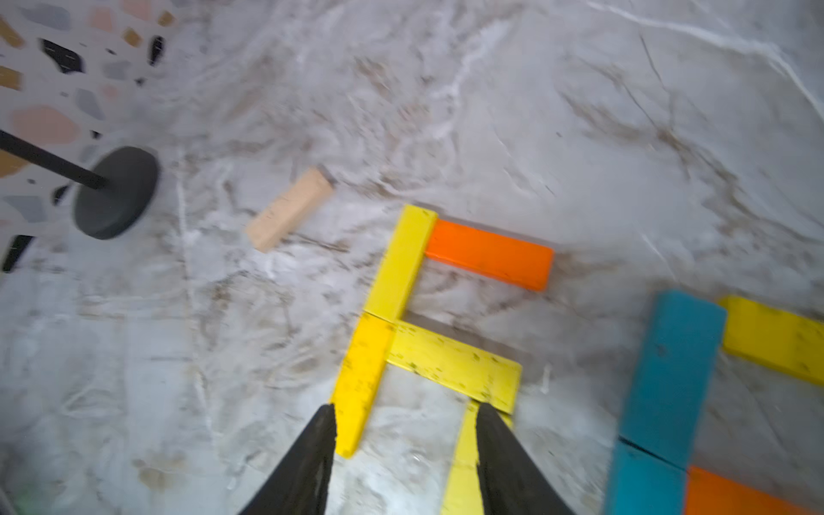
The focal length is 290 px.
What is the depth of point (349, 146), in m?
0.295
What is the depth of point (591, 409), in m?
0.184
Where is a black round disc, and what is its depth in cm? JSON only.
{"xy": [110, 208], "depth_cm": 33.7}
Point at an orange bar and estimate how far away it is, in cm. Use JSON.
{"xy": [516, 262], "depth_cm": 20.8}
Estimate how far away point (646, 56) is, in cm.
24.4
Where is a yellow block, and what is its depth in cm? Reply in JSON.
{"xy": [461, 367], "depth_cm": 19.6}
